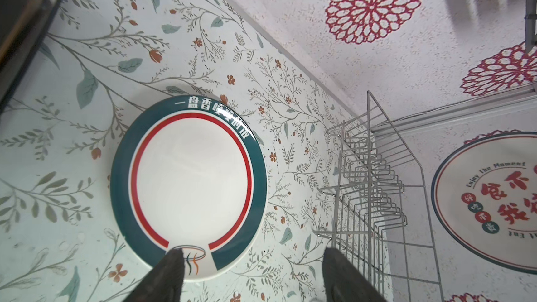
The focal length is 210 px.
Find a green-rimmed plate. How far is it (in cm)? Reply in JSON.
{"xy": [192, 181], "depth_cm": 26.6}
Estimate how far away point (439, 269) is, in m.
0.569
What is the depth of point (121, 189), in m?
0.198
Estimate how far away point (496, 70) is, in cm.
51.2
